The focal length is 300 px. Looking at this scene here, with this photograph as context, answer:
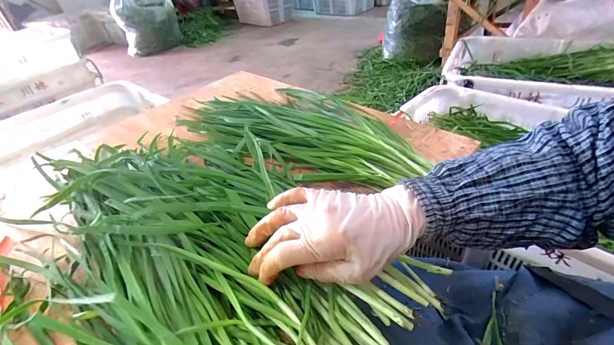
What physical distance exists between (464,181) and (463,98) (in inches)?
30.68

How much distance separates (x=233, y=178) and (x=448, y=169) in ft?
0.826

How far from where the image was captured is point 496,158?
10.24 inches

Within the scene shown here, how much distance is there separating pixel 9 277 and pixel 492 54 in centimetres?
160.5

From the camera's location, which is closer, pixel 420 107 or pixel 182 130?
pixel 182 130

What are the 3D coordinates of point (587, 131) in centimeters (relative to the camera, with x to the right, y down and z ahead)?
(23.0, -3.3, 24.9)

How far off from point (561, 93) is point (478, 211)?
94.5 centimetres

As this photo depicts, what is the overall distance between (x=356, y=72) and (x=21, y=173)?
1952mm

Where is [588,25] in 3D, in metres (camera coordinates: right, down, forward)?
(1.058, -0.554, 1.147)

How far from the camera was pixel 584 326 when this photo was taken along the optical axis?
31.0cm

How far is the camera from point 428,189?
257 millimetres

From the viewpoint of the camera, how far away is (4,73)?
4.038 feet

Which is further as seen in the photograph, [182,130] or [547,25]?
[547,25]

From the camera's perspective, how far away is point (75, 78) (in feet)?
4.592

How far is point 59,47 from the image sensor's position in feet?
4.521

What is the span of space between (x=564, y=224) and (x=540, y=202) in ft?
0.100

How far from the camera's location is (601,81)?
1.096 m

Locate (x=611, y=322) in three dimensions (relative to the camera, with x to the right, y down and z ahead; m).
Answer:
(0.299, 0.147, 0.299)

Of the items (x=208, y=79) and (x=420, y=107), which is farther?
(x=208, y=79)

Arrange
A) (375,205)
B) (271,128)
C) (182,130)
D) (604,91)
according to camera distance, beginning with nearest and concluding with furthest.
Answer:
1. (375,205)
2. (271,128)
3. (182,130)
4. (604,91)

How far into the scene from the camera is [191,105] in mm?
671

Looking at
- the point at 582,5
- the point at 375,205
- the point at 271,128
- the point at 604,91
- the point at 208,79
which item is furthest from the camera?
the point at 208,79

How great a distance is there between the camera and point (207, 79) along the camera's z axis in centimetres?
238.9
